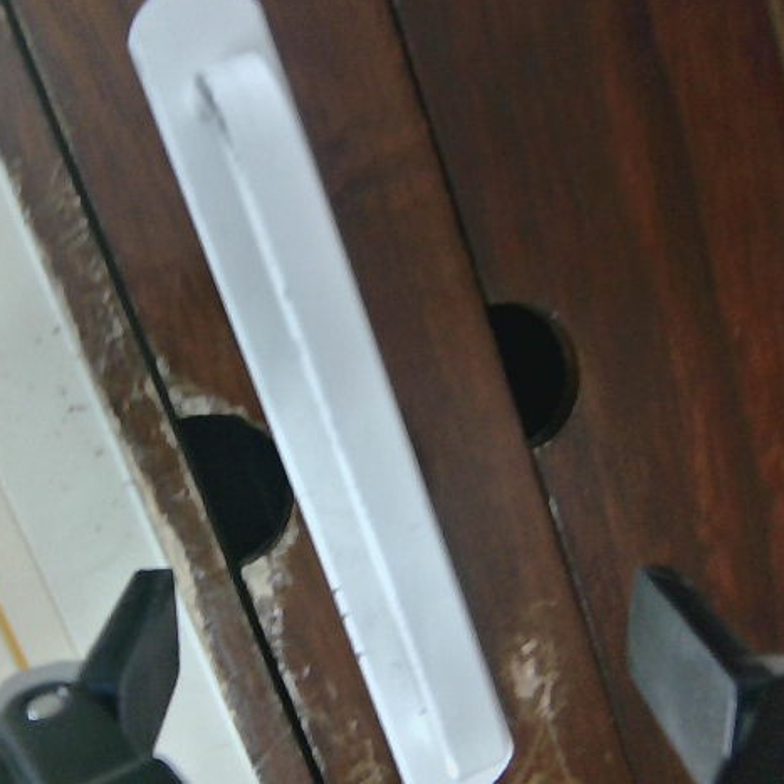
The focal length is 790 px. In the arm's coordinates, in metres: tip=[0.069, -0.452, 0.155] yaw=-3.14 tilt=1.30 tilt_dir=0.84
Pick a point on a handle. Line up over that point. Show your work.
Handle: at (202, 49)
Going straight down, the gripper lands at: (400, 569)
Gap right in the image ≈ -0.104 m
Gap up in the image ≈ 0.053 m
Image right, in the arm's axes = (cos(yaw), sin(yaw)) = (cos(-3.14), sin(-3.14)) = (-1.000, -0.002)
Image up, in the arm's axes = (-sin(yaw), cos(yaw)) = (0.002, -1.000)
Move = gap right × image right + gap up × image up = -0.104 × (-1.000, -0.002) + 0.053 × (0.002, -1.000) = (0.104, -0.053) m
Target = tip + move = (0.069, -0.452) + (0.104, -0.053) = (0.173, -0.505) m
Distance to move = √(0.104² + (-0.053)²) = 0.117 m
Lined up to begin with (within 0.02 m)? 0.117 ≥ 0.02, so no
